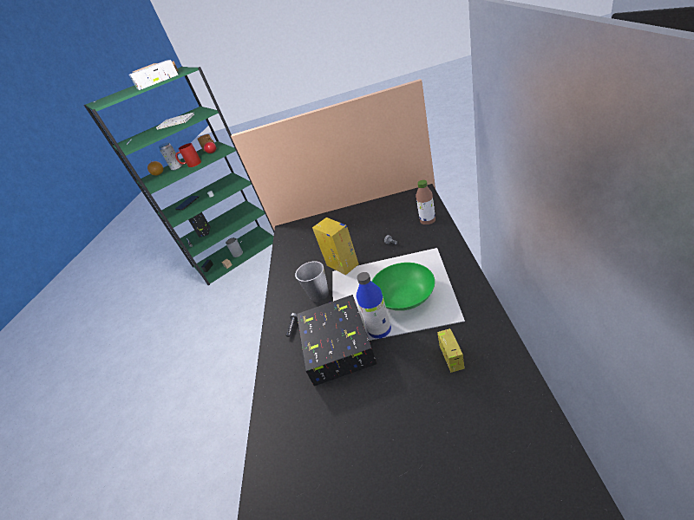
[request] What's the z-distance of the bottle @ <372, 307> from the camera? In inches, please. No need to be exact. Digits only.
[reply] 36
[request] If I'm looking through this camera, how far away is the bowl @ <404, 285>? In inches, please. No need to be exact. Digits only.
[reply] 43
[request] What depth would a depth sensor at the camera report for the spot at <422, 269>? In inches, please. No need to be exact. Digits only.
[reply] 42
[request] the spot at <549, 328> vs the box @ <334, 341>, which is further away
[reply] spot at <549, 328>
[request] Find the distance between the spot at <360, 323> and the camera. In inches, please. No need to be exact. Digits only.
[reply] 37
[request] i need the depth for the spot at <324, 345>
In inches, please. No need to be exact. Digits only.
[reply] 36
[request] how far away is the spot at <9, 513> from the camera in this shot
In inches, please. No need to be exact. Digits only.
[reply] 61
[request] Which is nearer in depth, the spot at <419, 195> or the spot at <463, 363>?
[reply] spot at <463, 363>
